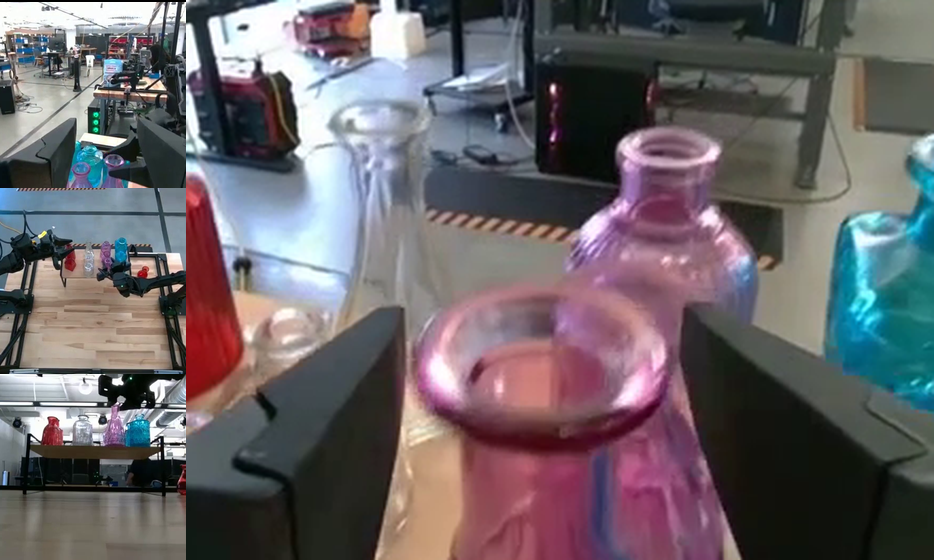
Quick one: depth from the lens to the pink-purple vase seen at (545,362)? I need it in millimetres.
97 millimeters
